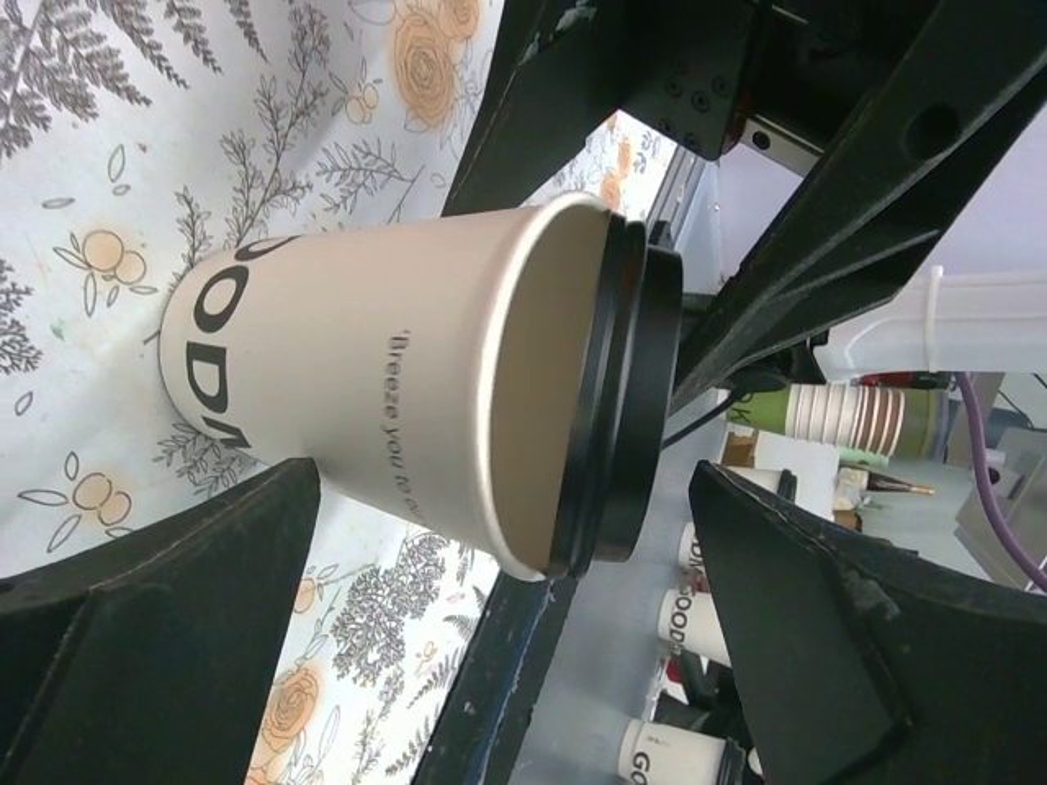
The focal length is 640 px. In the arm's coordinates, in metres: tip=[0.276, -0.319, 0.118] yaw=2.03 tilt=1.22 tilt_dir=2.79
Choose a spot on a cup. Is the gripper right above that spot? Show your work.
Cup: at (467, 368)
Where the gripper would land: (218, 431)
Offset right in the picture: about -0.033 m, ignoring height (the point only appears right of the landing spot because of the viewpoint)
Offset up in the picture: about 0.030 m
Picture right, in the arm's axes = (cos(yaw), sin(yaw)) = (cos(2.03), sin(2.03)) = (-0.443, 0.896)
Picture up, in the arm's axes = (-sin(yaw), cos(yaw)) = (-0.896, -0.443)
Move = offset right * picture right + offset up * picture up = -0.033 * (-0.443, 0.896) + 0.030 * (-0.896, -0.443) = (-0.012, -0.043) m
Target = tip + move = (0.276, -0.319) + (-0.012, -0.043) = (0.264, -0.362) m
Length of the move = sqrt((-0.012)^2 + (-0.043)^2) = 0.045 m
Lined up (within 0.02 m)? 0.045 >= 0.02, so no
